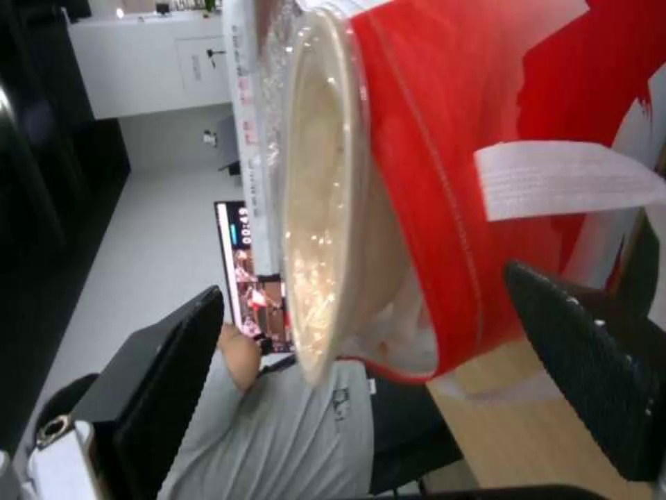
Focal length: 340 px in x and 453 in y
Quick one: depth of point (x=21, y=47)? I need it in feet. Just the number.
10.4
Quick one: point (x=78, y=186) or point (x=200, y=146), which is farther out from the camera?
point (x=200, y=146)
I'd like to know how much farther point (x=172, y=142) is than point (x=139, y=221) from where the camera is. I need it in feet. Just the number.
2.0
Check if point (x=539, y=421) is closer to camera than point (x=64, y=340). Write 1 for yes and 0 for no.
1
I want to know how far point (x=21, y=47) is from point (x=539, y=421). I need it in feet. Just the number.
14.9
Find the distance between point (x=172, y=142) and point (x=200, y=146). I need it in feet. Just the number.
1.2
